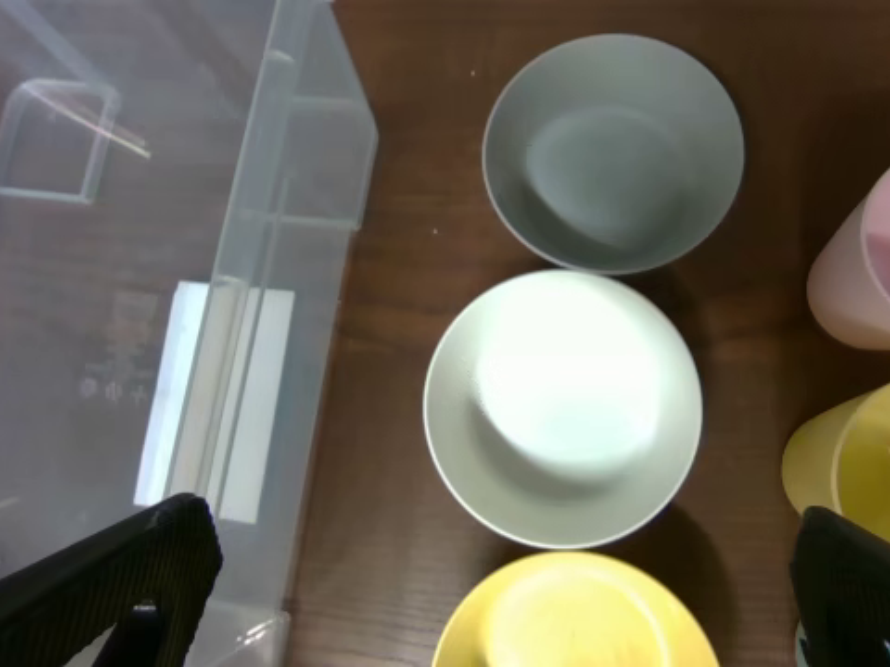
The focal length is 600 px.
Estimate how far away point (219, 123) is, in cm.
35.4
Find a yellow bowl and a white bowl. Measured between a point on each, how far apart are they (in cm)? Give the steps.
Yellow bowl: at (568, 610), depth ≈ 28.3 cm
White bowl: at (564, 391), depth ≈ 30.2 cm
Offset in the image plane ≈ 10.2 cm
Depth offset = 30.2 − 28.3 = 1.9 cm
Total distance = √(offset in the image plane² + depth offset²) = √(10.2² + 1.9²) = 10.4 cm
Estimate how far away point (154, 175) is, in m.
0.352
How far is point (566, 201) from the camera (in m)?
0.319
